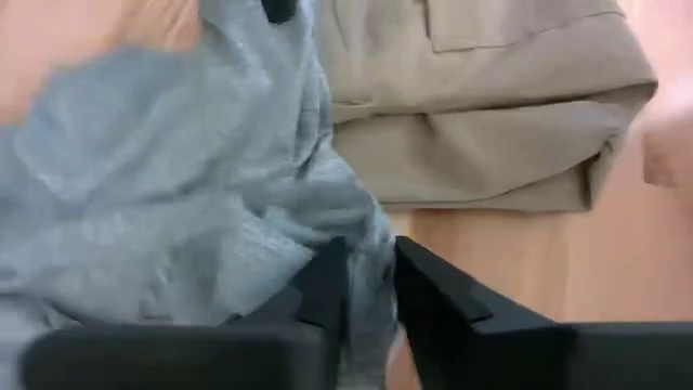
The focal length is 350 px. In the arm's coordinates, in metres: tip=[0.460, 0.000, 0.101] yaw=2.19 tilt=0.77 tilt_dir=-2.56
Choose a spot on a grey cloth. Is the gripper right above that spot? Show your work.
Grey cloth: at (179, 184)
Going straight down, the gripper lands at: (359, 295)
Gap right in the picture ~ -0.087 m
Gap up in the picture ~ 0.045 m
Picture right, in the arm's axes = (cos(yaw), sin(yaw)) = (cos(2.19), sin(2.19)) = (-0.580, 0.814)
Picture up, in the arm's axes = (-sin(yaw), cos(yaw)) = (-0.814, -0.580)
Move = gap right * picture right + gap up * picture up = -0.087 * (-0.580, 0.814) + 0.045 * (-0.814, -0.580) = (0.014, -0.097) m
New position = tip + move = (0.460, 0.000) + (0.014, -0.097) = (0.474, -0.097) m
Length of the move = sqrt(0.014**2 + (-0.097)**2) = 0.098 m
Lined up (within 0.02 m)? 0.098 >= 0.02, so no
